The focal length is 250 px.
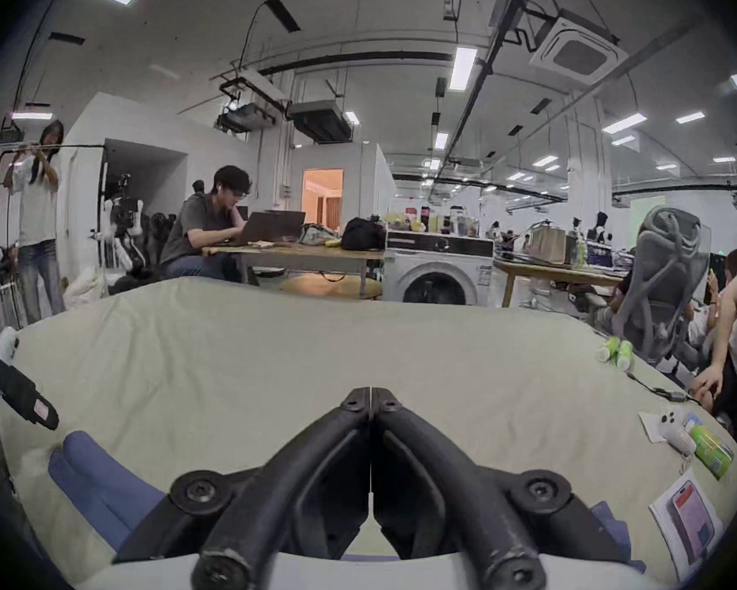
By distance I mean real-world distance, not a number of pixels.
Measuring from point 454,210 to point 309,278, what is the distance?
1201mm

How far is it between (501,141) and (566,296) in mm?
6064

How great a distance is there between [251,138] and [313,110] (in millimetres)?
2072

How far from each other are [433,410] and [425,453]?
0.344m

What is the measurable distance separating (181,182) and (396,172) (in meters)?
6.323

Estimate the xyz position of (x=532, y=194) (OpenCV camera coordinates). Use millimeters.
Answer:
(5341, -3194, 6387)

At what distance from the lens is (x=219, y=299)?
82.4 centimetres

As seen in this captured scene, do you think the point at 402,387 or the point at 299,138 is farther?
the point at 299,138

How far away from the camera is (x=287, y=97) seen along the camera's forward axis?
4.382 metres

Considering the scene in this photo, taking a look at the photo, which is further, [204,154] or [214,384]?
[204,154]

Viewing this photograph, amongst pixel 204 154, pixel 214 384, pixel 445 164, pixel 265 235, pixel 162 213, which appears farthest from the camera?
pixel 445 164

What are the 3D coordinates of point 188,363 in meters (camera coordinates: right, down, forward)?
(-0.370, 0.147, 0.408)

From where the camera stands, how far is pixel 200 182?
9.535 feet

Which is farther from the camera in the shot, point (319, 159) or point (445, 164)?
point (445, 164)

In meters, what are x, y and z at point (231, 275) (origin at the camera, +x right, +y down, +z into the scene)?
(-0.859, -0.114, 1.391)

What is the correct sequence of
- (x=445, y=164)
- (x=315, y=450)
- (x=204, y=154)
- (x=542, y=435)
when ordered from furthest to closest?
1. (x=445, y=164)
2. (x=204, y=154)
3. (x=542, y=435)
4. (x=315, y=450)

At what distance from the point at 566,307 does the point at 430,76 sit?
622.4 centimetres

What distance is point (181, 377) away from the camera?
1.194 ft

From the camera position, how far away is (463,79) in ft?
8.795

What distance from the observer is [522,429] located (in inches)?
11.88

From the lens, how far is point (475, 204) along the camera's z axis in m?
7.219

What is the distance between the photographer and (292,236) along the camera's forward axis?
1529 mm

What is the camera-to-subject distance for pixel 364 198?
5.935 metres
